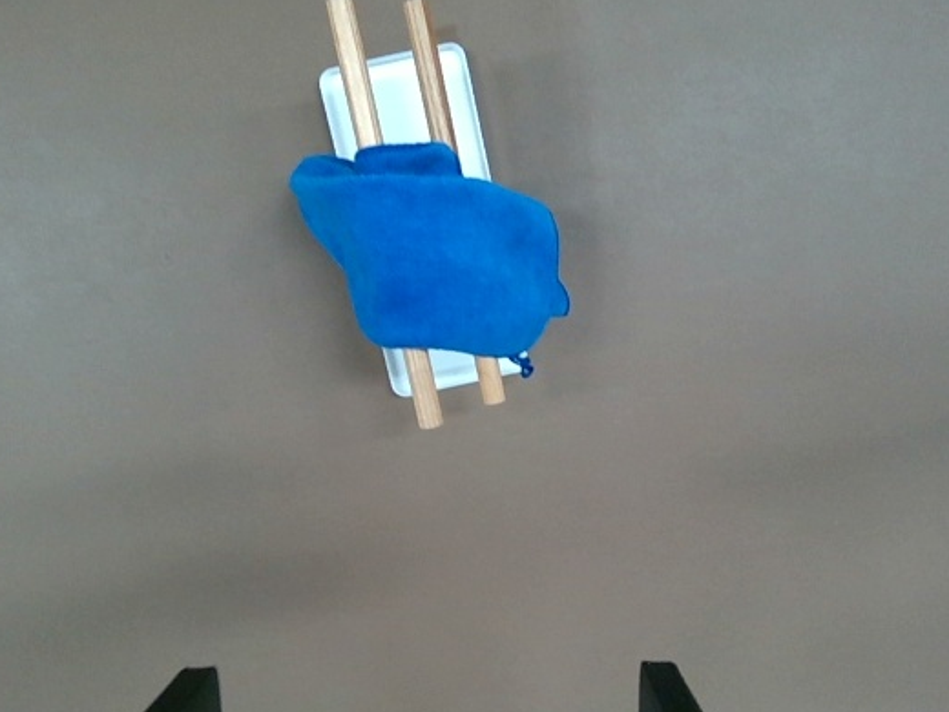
Prompt: how far from the blue cloth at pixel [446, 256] are the gripper tips right now
Measure in centimetres. Digits only.
Response: 27.5

